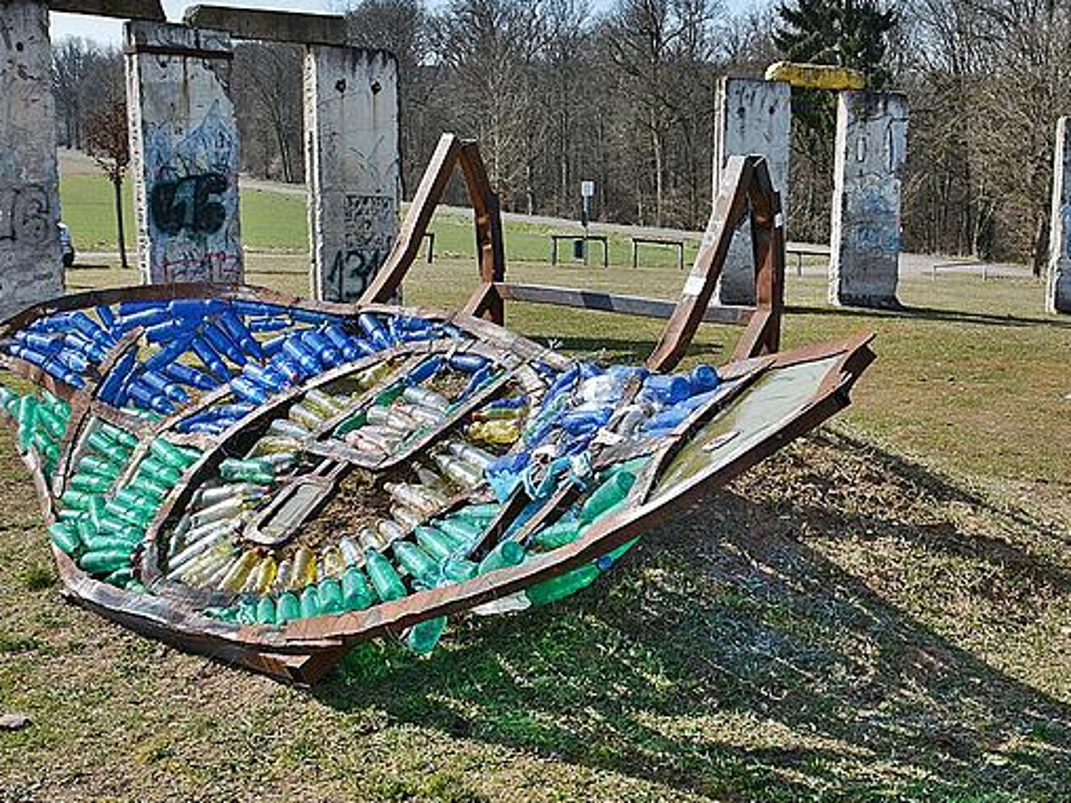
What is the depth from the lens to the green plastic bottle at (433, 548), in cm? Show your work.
Edge pixels: (416, 527), (459, 560)
Real size across the view ~ 17.7 cm
Size in the image = sqrt((459 - 416)**2 + (560 - 527)**2) = 54 px
Focal length ~ 1410 px
Distance from the camera = focal length * real size / size in the image = 1410 * 17.7 / 54 = 462.2 cm
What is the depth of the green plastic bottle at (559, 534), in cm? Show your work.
Edge pixels: (530, 548), (582, 526)
Real size across the view ~ 16.5 cm
Size in the image = sqrt((582 - 530)**2 + (548 - 526)**2) = 56 px
Distance from the camera = focal length * real size / size in the image = 1410 * 16.5 / 56 = 415.4 cm
